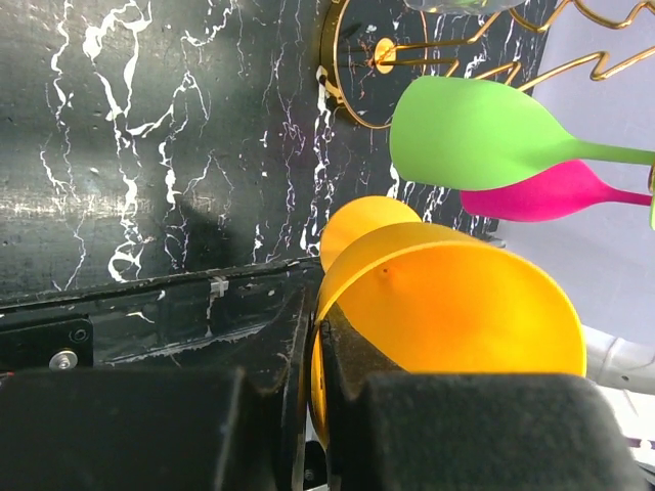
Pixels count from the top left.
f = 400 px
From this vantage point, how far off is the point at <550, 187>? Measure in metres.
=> The point at <550, 187> sits about 0.344 metres away.
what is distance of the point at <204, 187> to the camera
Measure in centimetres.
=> It's 36.6 centimetres away.
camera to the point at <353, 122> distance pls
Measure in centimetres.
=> Depth: 46.5 centimetres.
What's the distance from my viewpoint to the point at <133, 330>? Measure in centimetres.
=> It's roughly 36.4 centimetres from the lens.
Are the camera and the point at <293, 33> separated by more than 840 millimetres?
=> Nope.
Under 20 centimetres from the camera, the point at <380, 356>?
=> Yep.
